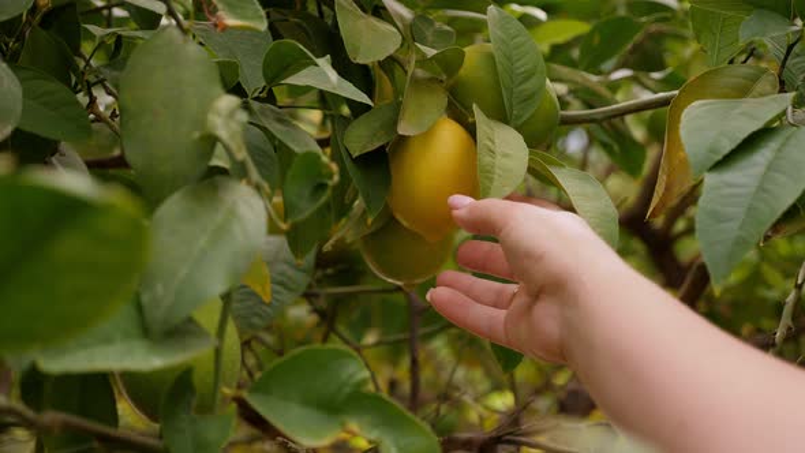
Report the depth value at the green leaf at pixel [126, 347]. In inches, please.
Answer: Approximately 24.9 inches
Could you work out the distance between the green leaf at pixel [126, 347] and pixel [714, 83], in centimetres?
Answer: Approximately 48.7 centimetres
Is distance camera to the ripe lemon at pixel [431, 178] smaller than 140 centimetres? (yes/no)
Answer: Yes
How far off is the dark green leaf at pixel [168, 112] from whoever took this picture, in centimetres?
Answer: Approximately 71.8 centimetres
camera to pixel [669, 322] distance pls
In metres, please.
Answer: Approximately 0.757 metres
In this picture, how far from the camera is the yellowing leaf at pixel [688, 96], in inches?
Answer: Approximately 35.9 inches
